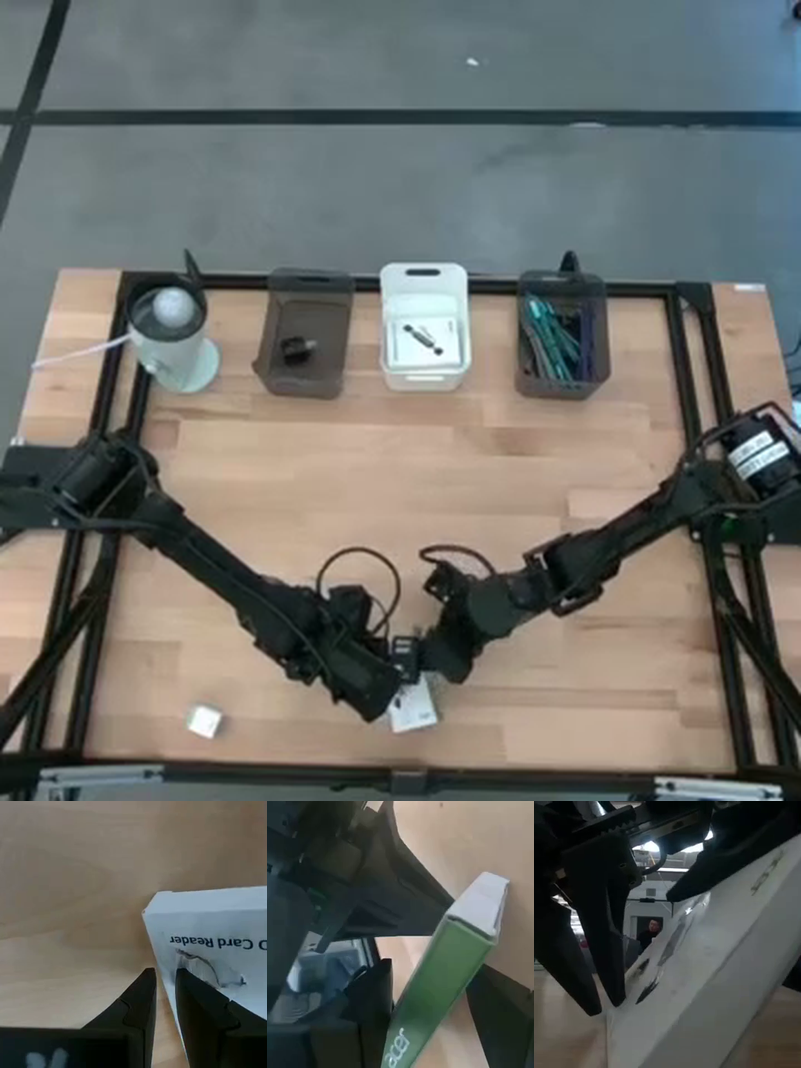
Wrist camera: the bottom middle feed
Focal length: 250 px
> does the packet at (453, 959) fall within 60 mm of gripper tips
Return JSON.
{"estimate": true}
